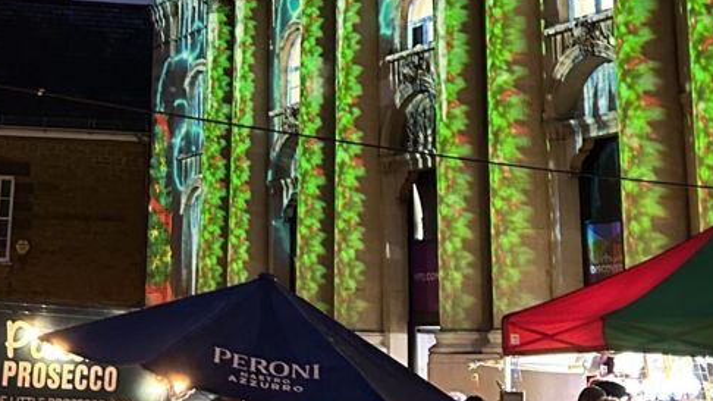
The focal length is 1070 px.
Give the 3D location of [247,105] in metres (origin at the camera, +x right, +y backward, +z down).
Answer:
(-2.63, -25.42, -2.29)

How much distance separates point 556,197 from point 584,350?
26.4 ft

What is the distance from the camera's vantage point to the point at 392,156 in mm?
22216

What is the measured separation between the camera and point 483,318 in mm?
19157

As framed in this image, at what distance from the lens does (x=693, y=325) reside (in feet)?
32.8

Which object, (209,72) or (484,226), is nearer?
(484,226)

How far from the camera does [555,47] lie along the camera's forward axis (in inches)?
738

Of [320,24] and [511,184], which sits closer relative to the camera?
[511,184]

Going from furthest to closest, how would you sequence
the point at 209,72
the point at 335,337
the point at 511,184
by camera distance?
the point at 209,72 → the point at 511,184 → the point at 335,337

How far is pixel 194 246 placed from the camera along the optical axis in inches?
1094

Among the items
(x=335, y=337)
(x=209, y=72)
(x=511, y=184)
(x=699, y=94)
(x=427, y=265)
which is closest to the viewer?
(x=335, y=337)

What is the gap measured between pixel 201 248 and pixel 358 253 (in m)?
6.06

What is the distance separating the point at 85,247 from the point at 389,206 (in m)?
10.5

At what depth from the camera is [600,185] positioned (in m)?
18.6

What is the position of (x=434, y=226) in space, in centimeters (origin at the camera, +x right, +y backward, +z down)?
(159, -2208, 54)

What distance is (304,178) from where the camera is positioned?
914 inches

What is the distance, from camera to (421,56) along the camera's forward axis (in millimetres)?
21586

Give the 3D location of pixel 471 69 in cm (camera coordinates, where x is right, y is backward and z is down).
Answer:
(208, -1969, -239)

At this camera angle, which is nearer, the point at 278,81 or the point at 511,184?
the point at 511,184

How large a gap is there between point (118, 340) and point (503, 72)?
13.3 m

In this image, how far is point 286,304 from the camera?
659cm

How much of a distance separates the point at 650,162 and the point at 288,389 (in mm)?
11293

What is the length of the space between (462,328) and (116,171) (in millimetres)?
14019
